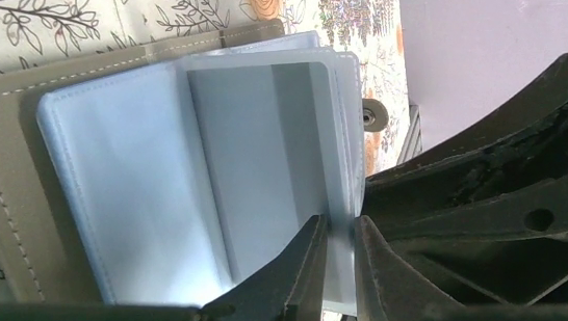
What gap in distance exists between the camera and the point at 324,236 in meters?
0.13

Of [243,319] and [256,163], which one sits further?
[256,163]

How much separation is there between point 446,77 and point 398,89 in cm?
12.7

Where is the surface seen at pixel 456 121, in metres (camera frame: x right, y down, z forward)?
(0.263, -0.061, 0.654)

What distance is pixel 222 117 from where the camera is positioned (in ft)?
0.50

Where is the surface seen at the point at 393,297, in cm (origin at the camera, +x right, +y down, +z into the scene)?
(2.0, 2.5, 7.8)

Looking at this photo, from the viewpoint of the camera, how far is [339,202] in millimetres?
146

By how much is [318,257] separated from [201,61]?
0.07 meters

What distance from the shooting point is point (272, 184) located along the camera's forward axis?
0.15 meters

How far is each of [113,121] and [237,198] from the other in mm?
55

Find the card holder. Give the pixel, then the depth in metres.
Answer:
(163, 183), 0.141 metres

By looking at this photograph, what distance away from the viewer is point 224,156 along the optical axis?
0.517ft

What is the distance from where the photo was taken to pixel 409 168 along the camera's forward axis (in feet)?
0.57

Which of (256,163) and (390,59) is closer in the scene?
(256,163)

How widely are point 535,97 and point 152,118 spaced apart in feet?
0.46

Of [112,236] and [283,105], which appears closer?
[112,236]

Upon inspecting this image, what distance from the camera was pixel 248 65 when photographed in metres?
0.14

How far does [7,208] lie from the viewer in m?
0.10
